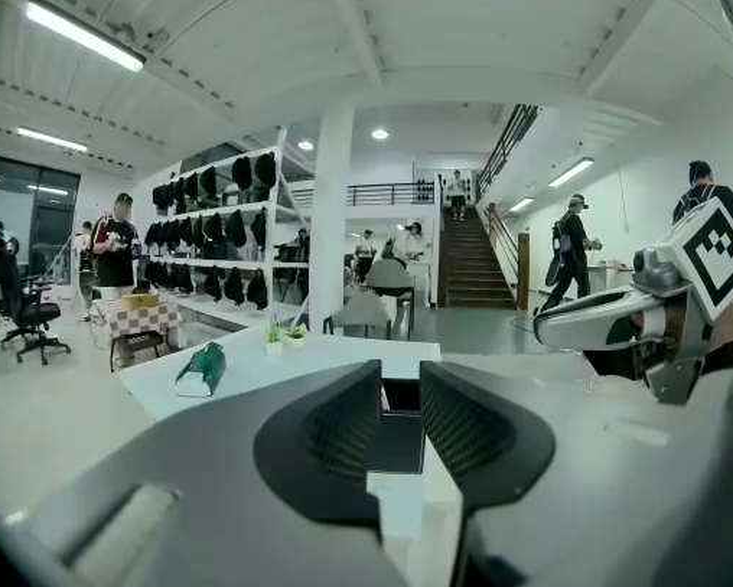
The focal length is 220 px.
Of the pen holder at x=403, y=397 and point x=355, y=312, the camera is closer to the pen holder at x=403, y=397.
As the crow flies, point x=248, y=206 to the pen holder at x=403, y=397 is 5 feet.
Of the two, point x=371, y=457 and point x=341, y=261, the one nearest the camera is point x=371, y=457.
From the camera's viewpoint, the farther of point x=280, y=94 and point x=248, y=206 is point x=280, y=94.
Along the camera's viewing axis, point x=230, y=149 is 17 feet out.
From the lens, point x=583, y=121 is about 4 feet away.
